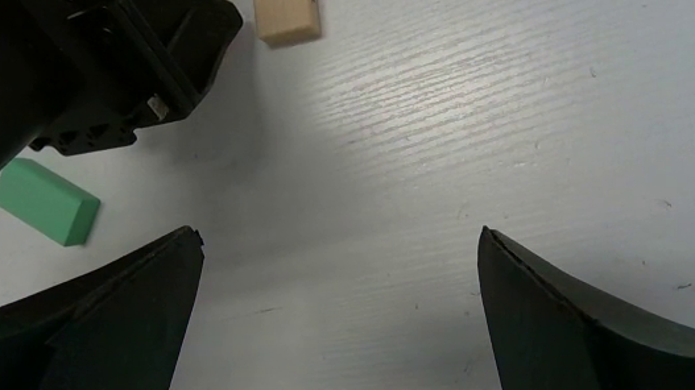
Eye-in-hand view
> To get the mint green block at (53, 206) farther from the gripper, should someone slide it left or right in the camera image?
left
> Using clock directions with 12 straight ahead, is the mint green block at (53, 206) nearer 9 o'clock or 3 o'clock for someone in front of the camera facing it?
3 o'clock
